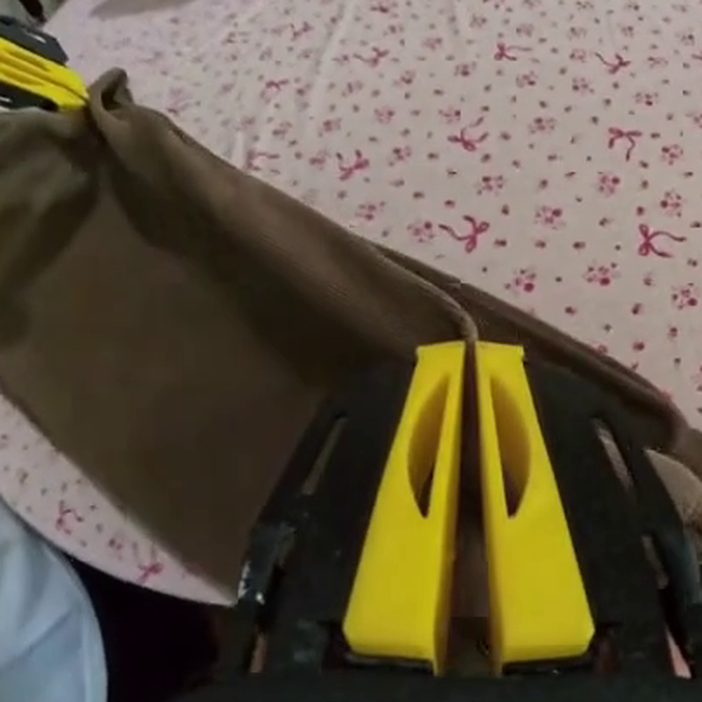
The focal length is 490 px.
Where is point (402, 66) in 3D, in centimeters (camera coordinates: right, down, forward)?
(3.4, -24.4, 38.0)

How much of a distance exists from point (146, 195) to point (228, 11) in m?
0.30

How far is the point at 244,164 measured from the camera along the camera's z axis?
1.292ft

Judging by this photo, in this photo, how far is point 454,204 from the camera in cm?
31.7

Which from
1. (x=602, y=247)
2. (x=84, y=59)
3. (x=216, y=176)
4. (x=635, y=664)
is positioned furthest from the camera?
(x=84, y=59)

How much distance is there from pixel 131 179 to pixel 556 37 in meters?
0.39

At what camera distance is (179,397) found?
1.092ft

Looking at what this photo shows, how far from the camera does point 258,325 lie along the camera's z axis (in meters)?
0.32

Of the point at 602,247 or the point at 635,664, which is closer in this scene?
the point at 635,664

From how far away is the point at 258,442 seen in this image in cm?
30.4

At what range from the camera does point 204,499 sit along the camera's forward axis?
12.08 inches

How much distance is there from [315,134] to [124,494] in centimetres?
30.9

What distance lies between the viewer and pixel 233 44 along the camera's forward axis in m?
0.47

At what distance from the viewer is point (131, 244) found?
1.280ft

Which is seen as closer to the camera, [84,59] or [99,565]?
[99,565]

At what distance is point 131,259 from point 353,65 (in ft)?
0.83

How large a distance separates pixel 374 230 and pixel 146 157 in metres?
0.22

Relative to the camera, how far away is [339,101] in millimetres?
386

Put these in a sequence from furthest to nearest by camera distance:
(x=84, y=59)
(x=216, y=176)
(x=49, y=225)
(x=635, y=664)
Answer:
(x=84, y=59), (x=49, y=225), (x=216, y=176), (x=635, y=664)

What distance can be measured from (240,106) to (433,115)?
0.19m

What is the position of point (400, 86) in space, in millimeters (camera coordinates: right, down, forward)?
(33, -220, 371)

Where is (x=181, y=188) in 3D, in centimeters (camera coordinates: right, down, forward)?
(-13.4, -12.3, 36.2)

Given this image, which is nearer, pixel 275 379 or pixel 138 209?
pixel 275 379
